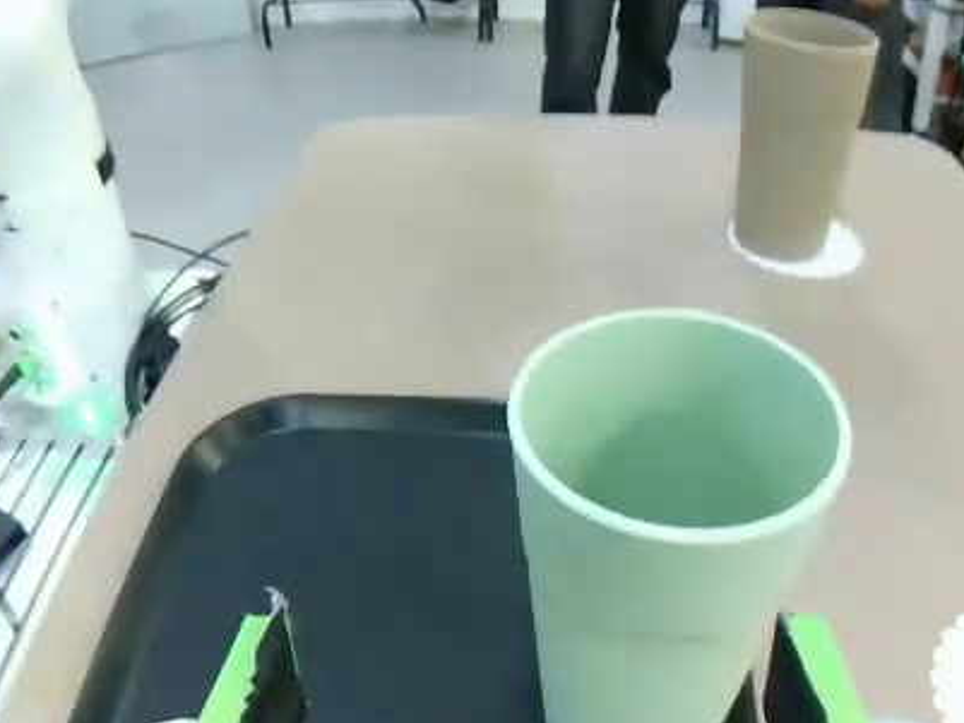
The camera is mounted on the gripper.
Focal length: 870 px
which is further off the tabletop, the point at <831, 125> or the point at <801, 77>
The point at <801, 77>.

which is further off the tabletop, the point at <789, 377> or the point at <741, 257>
The point at <789, 377>.

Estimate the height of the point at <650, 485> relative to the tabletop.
About 10 cm.

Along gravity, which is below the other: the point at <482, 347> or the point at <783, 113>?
The point at <482, 347>.

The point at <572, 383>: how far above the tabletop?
About 15 cm.

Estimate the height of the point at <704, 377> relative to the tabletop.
About 14 cm.

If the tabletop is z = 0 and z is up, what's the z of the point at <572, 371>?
About 15 cm.

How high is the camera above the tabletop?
About 30 cm.

